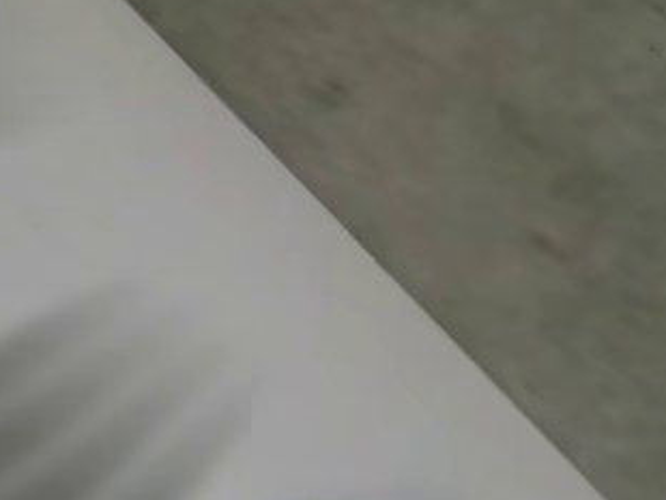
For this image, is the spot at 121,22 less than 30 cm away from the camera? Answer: No
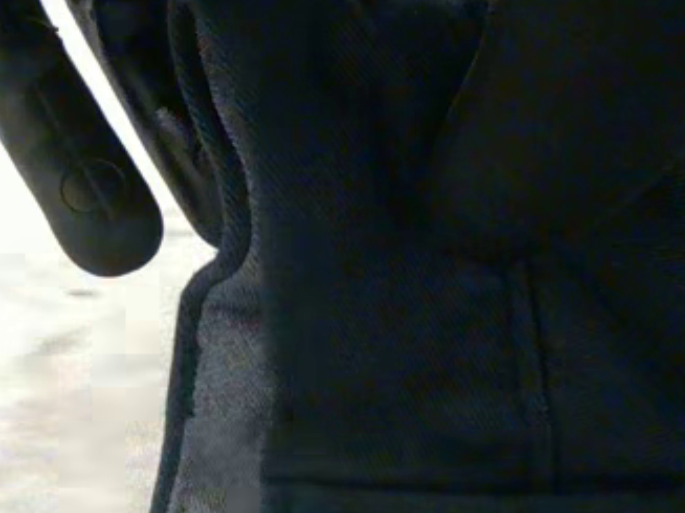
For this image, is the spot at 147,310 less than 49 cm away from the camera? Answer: No
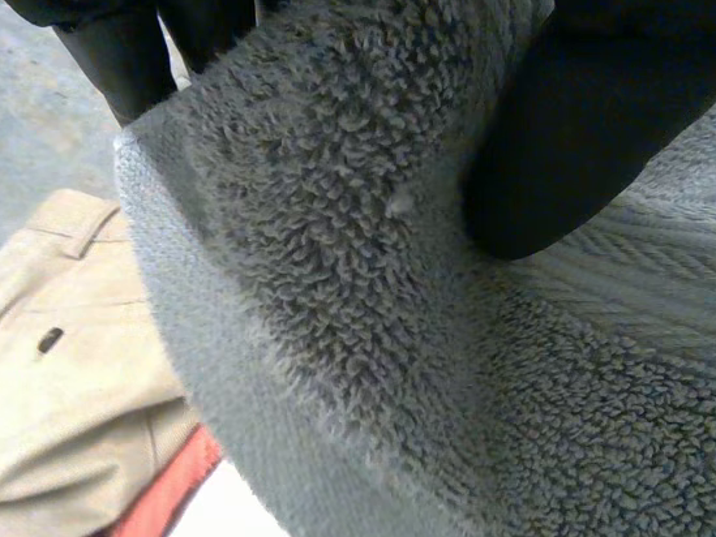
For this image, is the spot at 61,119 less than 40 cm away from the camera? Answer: No
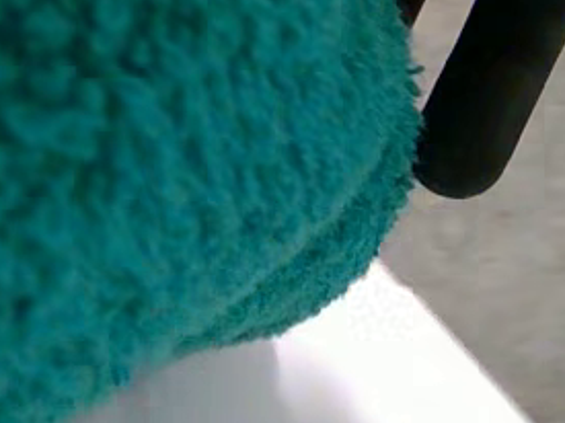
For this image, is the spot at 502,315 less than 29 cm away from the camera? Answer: No
